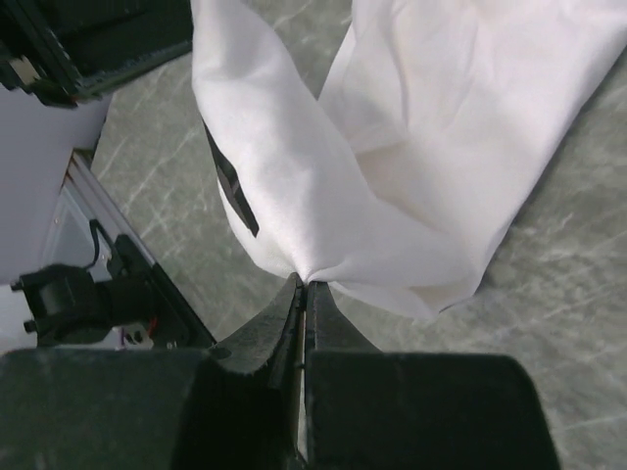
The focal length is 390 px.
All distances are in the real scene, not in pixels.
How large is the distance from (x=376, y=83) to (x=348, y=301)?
19.3 cm

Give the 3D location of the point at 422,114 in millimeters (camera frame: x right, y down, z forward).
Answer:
(81, -95, 306)

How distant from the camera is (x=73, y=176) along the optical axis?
0.64 m

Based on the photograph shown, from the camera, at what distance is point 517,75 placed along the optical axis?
256 mm

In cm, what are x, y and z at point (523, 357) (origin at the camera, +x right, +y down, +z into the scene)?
(14.7, 9.1, 27.7)

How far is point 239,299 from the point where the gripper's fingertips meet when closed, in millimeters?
306

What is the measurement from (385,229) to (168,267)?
1.358 ft

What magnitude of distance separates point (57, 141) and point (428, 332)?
2.058ft

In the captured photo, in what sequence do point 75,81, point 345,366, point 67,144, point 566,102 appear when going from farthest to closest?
point 67,144 > point 566,102 > point 75,81 > point 345,366

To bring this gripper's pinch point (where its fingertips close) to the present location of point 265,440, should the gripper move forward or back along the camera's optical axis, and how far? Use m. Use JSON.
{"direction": "back", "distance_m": 0.088}

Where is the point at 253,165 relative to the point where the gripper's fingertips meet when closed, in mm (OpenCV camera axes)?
(-21, -45, 1)

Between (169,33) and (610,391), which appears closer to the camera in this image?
(169,33)

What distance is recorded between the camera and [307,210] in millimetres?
144

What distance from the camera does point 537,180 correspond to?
251mm

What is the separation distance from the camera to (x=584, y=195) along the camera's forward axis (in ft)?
0.83

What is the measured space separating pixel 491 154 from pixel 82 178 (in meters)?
0.62

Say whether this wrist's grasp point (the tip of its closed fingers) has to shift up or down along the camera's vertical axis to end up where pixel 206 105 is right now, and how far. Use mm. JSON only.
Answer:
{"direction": "up", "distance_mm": 72}

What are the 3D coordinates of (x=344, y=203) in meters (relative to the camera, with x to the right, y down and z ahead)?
(0.009, -0.012, 0.157)

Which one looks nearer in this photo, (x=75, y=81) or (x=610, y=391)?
(x=75, y=81)

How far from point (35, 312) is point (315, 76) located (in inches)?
14.63

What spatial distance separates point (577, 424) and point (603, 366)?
0.149ft

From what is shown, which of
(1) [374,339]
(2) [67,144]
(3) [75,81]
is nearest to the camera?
(3) [75,81]

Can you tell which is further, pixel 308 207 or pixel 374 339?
pixel 374 339

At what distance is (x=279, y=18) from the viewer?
38.4 centimetres

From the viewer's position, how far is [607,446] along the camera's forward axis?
25.2 centimetres

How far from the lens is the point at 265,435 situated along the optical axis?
0.200 feet

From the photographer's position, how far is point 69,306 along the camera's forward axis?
410 millimetres
